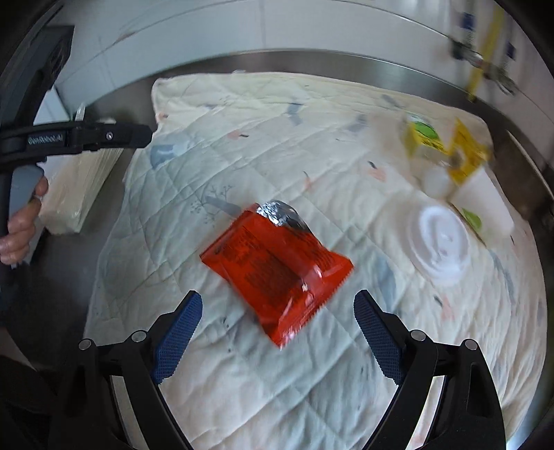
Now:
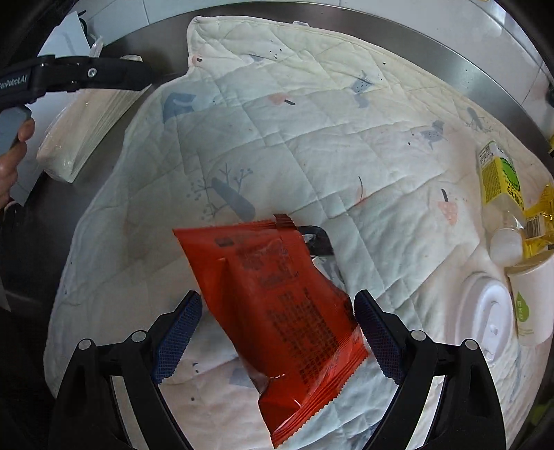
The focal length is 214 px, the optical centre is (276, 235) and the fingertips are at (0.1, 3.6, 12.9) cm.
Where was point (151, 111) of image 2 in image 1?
[140, 162]
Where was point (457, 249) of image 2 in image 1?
[393, 195]
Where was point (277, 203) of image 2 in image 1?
[254, 200]
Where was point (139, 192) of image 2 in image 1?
[150, 219]
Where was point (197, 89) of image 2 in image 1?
[173, 140]
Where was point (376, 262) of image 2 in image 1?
[330, 218]
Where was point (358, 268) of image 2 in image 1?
[318, 224]
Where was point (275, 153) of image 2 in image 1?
[244, 171]
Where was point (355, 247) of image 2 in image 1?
[313, 212]
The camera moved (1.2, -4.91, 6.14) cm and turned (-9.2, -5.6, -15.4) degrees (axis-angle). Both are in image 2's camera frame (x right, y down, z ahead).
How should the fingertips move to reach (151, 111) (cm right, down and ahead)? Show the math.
Match in image 1: (140, 162)
Lens distortion: too large to triangulate
Estimated depth ≈ 18.3 cm
Right of the camera ≈ -14.4 cm
Down from the camera ≈ -14.3 cm
From the fingertips = (right, down, depth) − fingertips = (-14.4, -14.3, 18.3) − (0.1, 3.6, 12.9) = (-14.5, -17.9, 5.4) cm
Is that point where the fingertips would close? no
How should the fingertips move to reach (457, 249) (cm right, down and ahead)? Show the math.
Match in image 1: (393, 195)
Lens distortion: too large to triangulate
Estimated depth ≈ 13.2 cm
Right of the camera ≈ 15.4 cm
Down from the camera ≈ 1.1 cm
From the fingertips = (right, down, depth) − fingertips = (15.4, 1.1, 13.2) − (0.1, 3.6, 12.9) = (15.3, -2.5, 0.3) cm
Is that point where the fingertips would close? no
